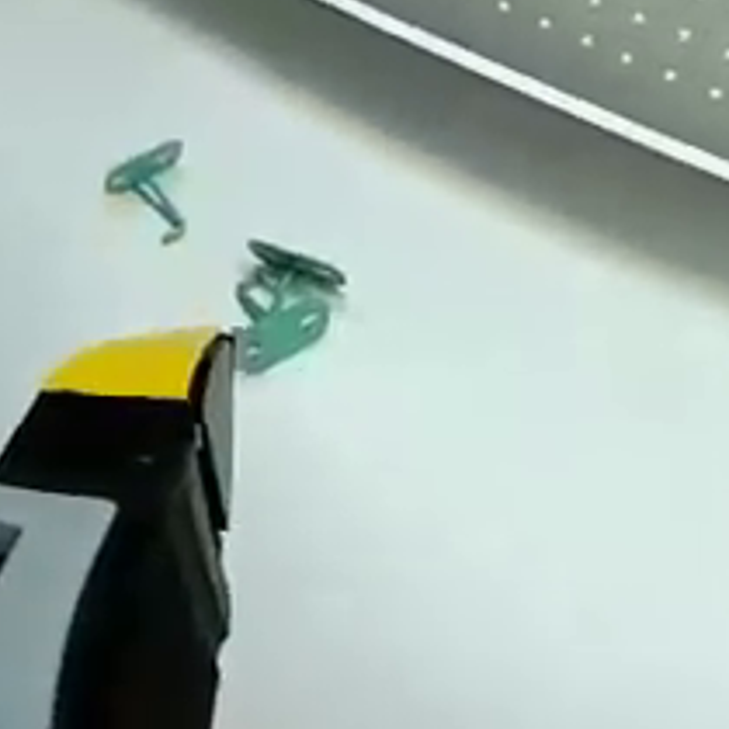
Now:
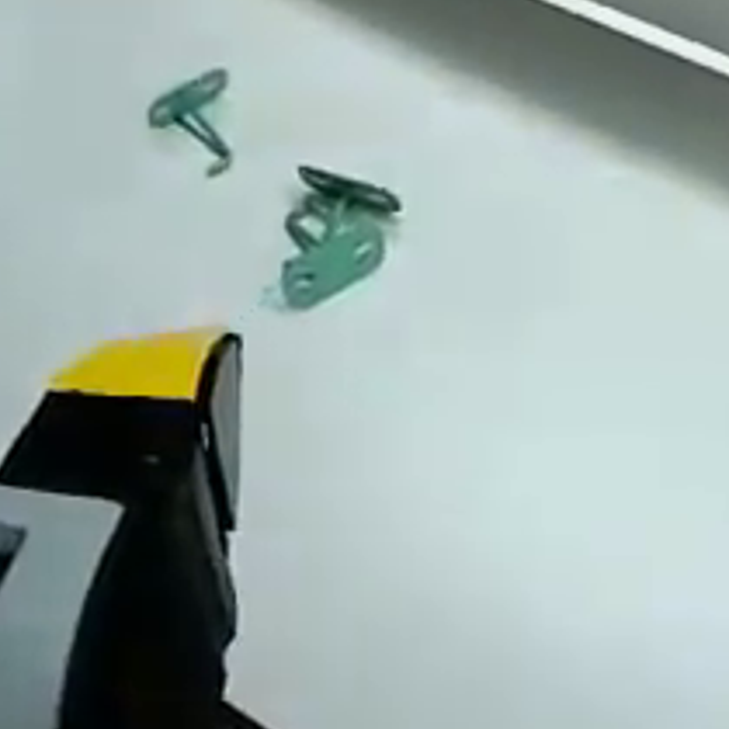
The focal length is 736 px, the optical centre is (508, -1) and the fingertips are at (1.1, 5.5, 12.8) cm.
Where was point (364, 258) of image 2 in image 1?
[310, 328]
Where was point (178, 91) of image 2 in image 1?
[135, 161]
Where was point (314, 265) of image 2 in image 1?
[262, 334]
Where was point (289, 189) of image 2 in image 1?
[240, 260]
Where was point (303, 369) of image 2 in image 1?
[257, 433]
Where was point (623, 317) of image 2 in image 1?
[558, 389]
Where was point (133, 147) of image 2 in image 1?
[89, 211]
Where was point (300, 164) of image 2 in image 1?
[250, 237]
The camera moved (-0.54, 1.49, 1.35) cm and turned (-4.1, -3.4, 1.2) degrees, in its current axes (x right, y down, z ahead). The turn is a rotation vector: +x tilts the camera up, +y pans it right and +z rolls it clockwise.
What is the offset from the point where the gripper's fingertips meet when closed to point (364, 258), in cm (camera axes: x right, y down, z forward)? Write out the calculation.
Match in image 1: (310, 328)
Lens distortion: too large to triangulate
Depth ≈ 26.3 cm
Right of the camera ≈ -5.5 cm
Down from the camera ≈ 9.8 cm
From the fingertips = (right, down, depth) - fingertips = (-5.5, 9.8, 26.3) - (1.1, 5.5, 12.8) = (-6.6, 4.3, 13.5) cm
If I closed now, would that point be between the fingertips? no
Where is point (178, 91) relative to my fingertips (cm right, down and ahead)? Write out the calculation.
Match in image 1: (135, 161)
Lens distortion: too large to triangulate
Depth ≈ 31.0 cm
Right of the camera ≈ -15.1 cm
Down from the camera ≈ 4.2 cm
From the fingertips = (right, down, depth) - fingertips = (-15.1, 4.2, 31.0) - (1.1, 5.5, 12.8) = (-16.2, -1.3, 18.2) cm
If I closed now, would that point be between the fingertips? no
